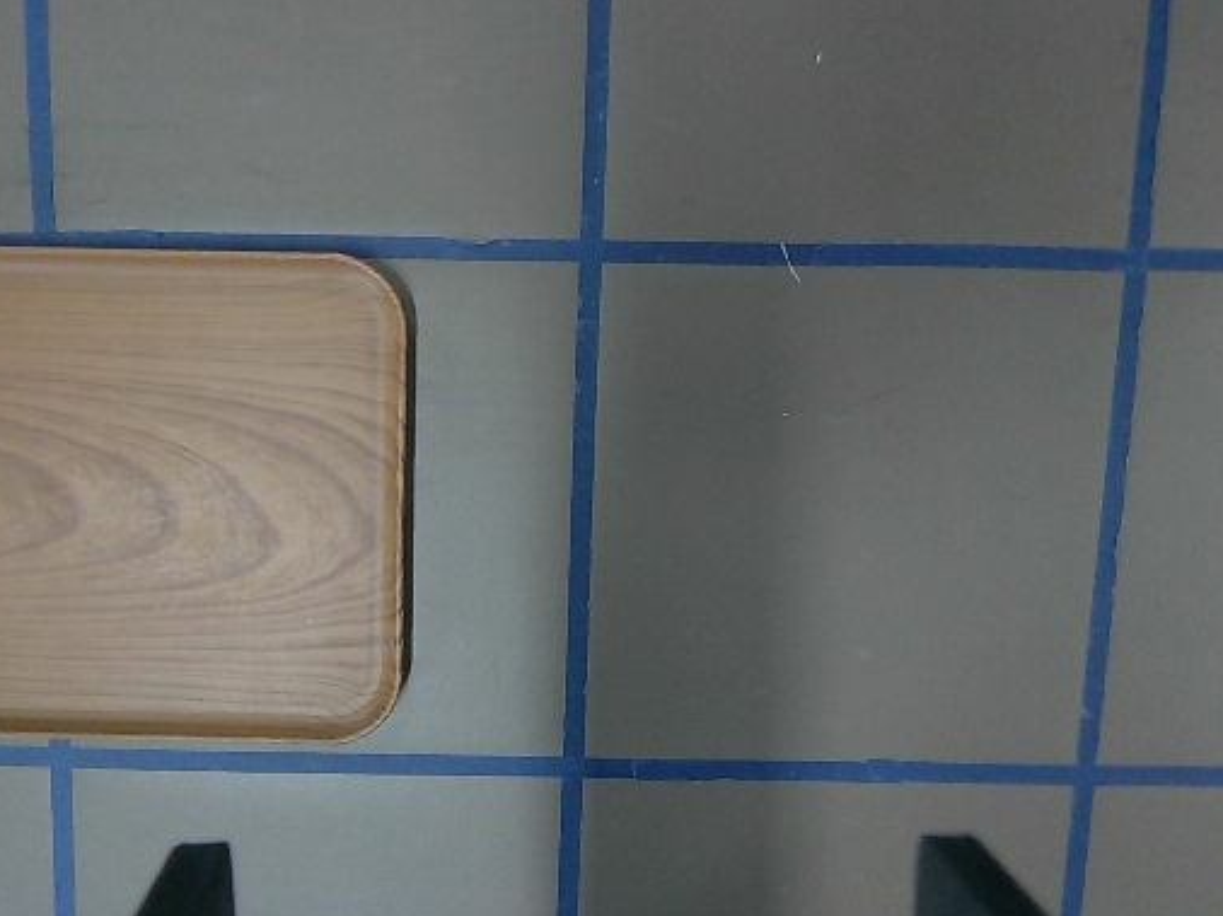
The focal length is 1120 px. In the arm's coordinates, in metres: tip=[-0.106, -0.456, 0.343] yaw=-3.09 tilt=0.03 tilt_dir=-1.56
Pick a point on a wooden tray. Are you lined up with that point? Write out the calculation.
Wooden tray: at (47, 487)
Where the gripper would land: (512, 523)
Gap right in the picture ≈ -0.213 m
Gap up in the picture ≈ 0.021 m
Picture right, in the arm's axes = (cos(yaw), sin(yaw)) = (cos(-3.09), sin(-3.09)) = (-0.999, -0.052)
Picture up, in the arm's axes = (-sin(yaw), cos(yaw)) = (0.052, -0.999)
Move = gap right × picture right + gap up × picture up = -0.213 × (-0.999, -0.052) + 0.021 × (0.052, -0.999) = (0.214, -0.010) m
Target = tip + move = (-0.106, -0.456) + (0.214, -0.010) = (0.108, -0.466) m
Length of the move = √(0.214² + (-0.010)²) = 0.214 m
Lined up (within 0.02 m)? 0.214 ≥ 0.02, so no
